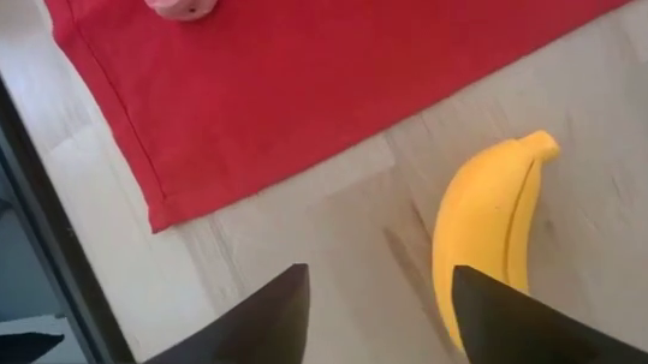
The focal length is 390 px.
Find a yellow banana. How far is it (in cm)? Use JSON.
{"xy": [486, 234], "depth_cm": 13.4}
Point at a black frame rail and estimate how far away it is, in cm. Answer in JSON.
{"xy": [41, 240], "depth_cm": 23.3}
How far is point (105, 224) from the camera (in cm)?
22.3
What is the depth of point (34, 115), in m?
0.225
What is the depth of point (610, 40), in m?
0.139
